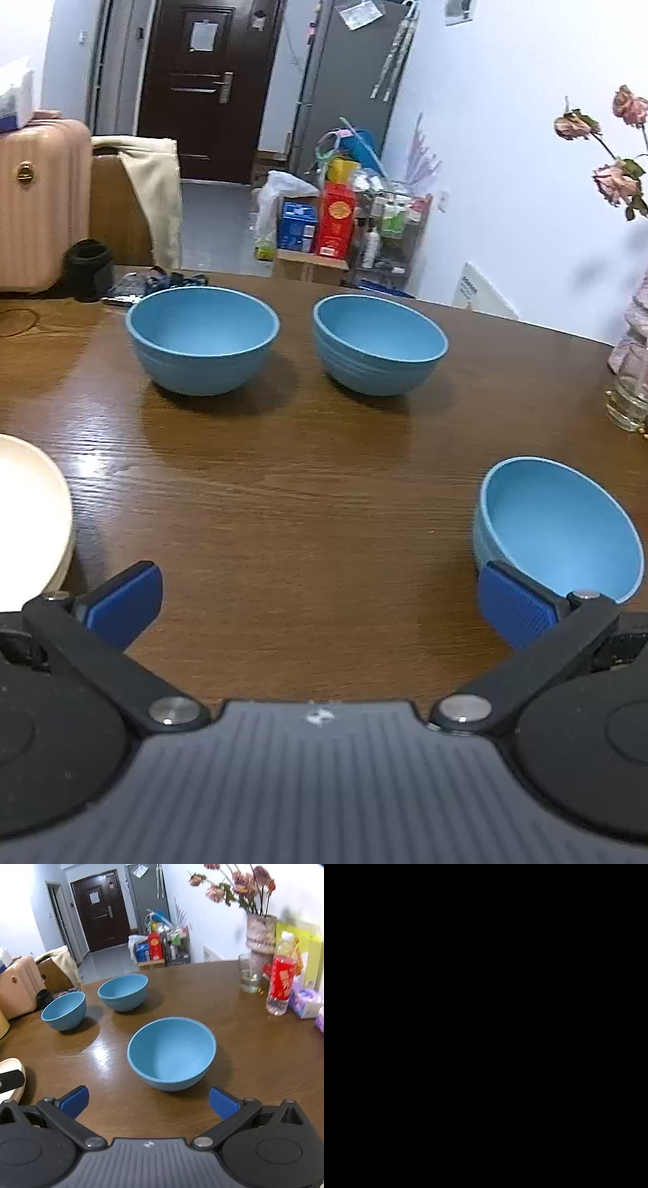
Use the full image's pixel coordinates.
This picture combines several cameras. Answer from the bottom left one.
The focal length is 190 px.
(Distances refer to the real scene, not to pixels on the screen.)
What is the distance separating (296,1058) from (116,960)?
376.9 centimetres

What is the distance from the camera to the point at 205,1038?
33.1cm

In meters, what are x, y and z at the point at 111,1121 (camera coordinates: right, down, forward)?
(-0.087, 0.165, 0.285)

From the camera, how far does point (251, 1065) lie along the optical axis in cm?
34.0

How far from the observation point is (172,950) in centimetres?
209.4

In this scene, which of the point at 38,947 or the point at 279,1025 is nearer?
the point at 279,1025

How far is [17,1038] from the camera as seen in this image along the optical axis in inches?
21.29

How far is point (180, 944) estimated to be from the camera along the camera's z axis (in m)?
2.07

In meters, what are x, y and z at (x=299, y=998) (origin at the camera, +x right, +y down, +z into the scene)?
(0.385, -0.088, 0.412)

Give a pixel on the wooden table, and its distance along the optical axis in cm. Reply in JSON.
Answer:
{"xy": [249, 1063], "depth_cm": 34.5}

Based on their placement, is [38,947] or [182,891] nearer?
[182,891]

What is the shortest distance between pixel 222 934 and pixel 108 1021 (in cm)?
104.1

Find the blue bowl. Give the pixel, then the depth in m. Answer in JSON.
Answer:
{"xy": [171, 1053], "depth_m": 0.373}

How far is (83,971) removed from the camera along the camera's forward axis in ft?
11.30

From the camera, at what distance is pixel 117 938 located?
4466 mm

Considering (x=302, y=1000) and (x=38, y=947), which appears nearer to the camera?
(x=302, y=1000)

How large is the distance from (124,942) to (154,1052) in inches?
192.98

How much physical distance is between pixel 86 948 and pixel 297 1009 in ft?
16.57

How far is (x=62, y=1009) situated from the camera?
55.5 centimetres
